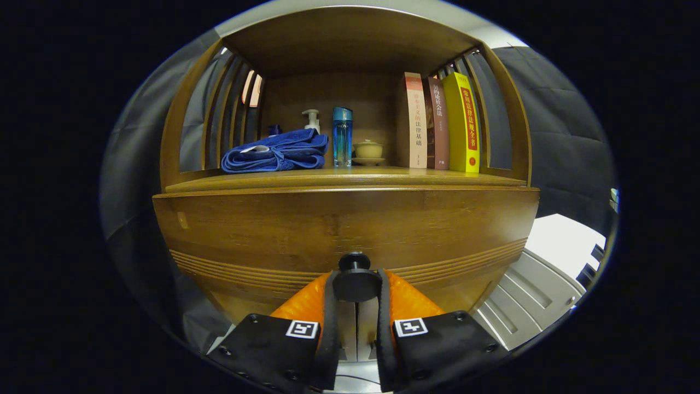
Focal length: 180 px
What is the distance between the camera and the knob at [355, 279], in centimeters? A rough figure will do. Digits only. 12
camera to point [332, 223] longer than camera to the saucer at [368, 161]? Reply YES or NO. NO
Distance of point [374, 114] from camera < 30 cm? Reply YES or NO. NO
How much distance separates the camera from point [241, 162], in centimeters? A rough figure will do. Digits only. 28
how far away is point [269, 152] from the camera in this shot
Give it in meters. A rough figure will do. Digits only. 0.27
